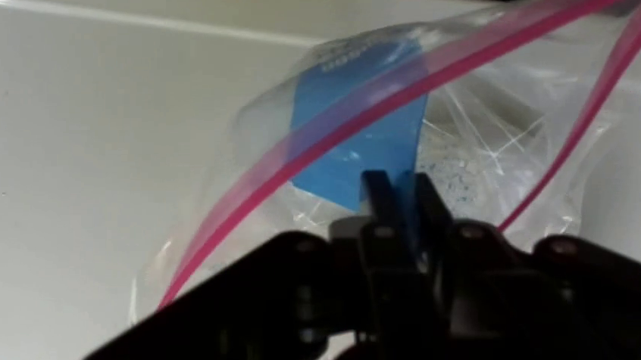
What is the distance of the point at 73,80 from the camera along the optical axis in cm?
31.6

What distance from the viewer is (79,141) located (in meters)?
0.318

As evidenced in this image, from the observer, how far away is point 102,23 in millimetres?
313

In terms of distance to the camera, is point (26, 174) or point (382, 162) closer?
point (382, 162)

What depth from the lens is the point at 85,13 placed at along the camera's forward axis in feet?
1.024

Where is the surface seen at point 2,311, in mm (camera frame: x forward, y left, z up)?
(321, 186, -77)

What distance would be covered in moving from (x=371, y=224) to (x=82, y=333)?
255 millimetres

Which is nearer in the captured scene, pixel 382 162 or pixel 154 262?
pixel 382 162

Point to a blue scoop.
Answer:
(360,126)

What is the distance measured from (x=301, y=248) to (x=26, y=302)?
26.9cm

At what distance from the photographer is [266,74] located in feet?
1.054

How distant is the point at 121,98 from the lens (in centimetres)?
31.8

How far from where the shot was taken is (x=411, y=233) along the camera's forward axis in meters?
0.144

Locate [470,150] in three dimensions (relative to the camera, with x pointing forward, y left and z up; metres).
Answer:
(0.301, -0.079, 0.016)

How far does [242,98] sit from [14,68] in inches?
5.30

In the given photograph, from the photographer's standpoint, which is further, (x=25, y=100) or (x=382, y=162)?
(x=25, y=100)

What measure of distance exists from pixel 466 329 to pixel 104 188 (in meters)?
0.258

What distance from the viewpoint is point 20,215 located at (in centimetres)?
31.9

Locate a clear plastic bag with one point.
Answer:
(508, 149)
